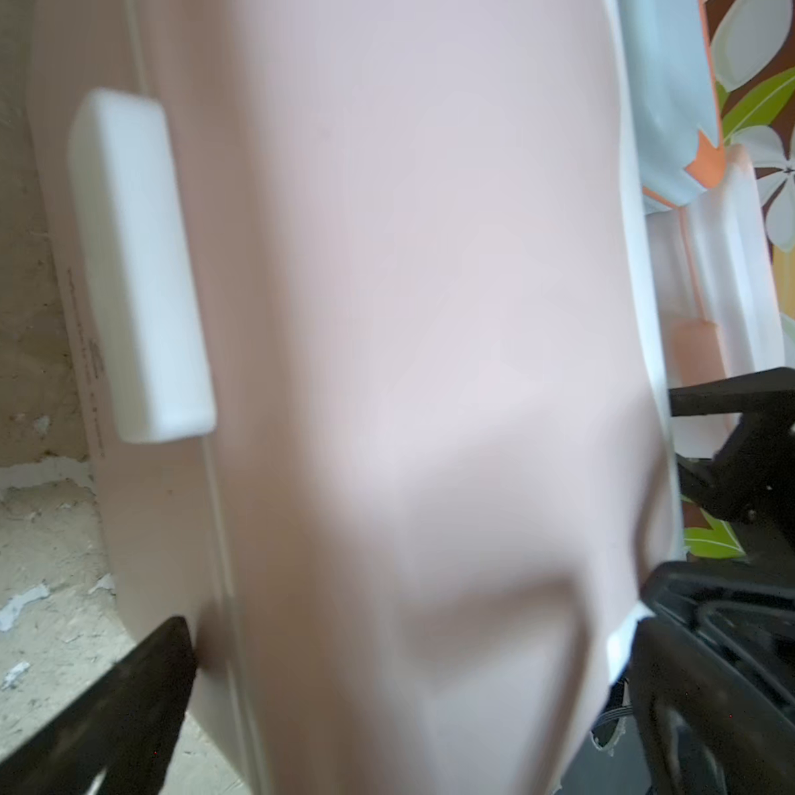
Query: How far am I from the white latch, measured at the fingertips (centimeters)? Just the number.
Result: 8.3
